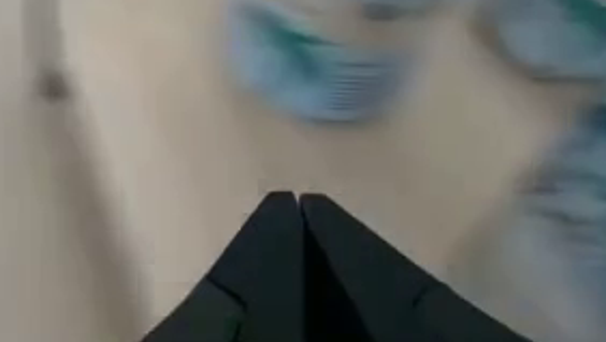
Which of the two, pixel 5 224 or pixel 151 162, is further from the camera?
pixel 5 224

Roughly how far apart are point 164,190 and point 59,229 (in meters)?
0.06

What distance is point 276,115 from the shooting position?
18.9 cm

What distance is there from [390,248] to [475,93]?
137 mm

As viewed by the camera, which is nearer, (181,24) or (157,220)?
(157,220)

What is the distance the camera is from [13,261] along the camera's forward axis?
0.20m

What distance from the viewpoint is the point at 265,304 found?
71 mm

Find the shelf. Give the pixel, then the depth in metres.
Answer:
(179, 145), 0.176 metres

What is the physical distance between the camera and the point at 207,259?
160 mm

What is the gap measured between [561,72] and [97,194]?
0.481 feet

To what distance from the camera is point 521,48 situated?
21.5 cm

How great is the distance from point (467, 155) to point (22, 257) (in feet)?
0.42

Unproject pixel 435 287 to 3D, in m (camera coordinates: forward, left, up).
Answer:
(0.077, -0.014, -0.012)

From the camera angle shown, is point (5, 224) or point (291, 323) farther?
point (5, 224)

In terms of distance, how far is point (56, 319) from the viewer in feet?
0.62

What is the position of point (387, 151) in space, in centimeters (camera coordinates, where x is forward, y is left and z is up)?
(19.1, -2.2, 0.6)

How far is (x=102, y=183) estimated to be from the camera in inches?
6.70

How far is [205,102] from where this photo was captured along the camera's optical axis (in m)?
0.19
